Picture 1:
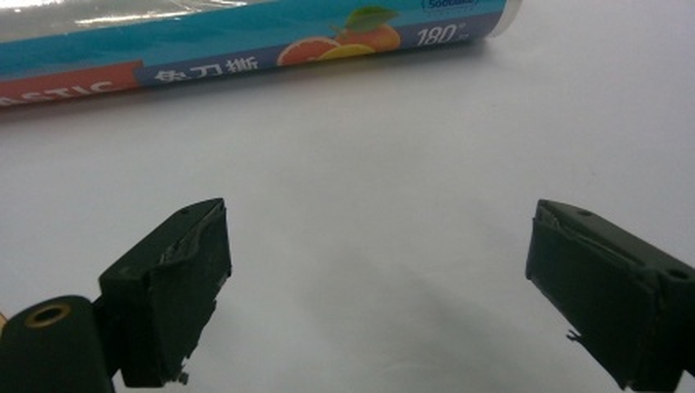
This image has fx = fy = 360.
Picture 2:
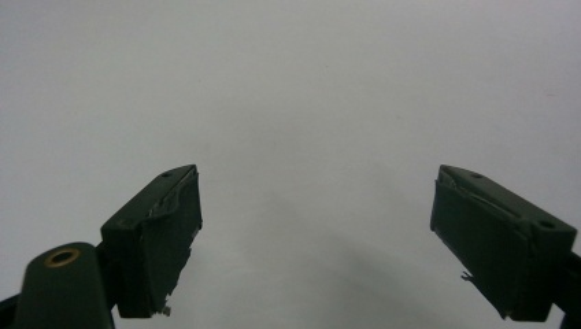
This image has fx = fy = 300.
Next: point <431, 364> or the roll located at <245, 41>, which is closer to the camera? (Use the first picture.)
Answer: Going with point <431, 364>.
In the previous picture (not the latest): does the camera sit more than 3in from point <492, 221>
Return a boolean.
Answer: true
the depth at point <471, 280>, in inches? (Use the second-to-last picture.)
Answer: It's about 5.2in away.
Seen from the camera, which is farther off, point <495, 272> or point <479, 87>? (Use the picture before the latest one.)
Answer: It's point <479, 87>.
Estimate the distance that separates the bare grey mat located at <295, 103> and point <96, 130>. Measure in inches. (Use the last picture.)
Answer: Estimated: 4.1in.
